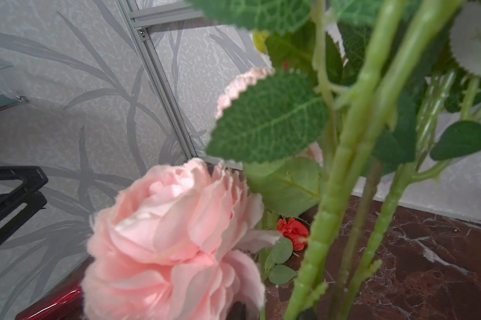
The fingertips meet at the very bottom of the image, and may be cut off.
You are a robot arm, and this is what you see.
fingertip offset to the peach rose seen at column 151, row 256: left: 4 centimetres; up: 3 centimetres; back: 0 centimetres
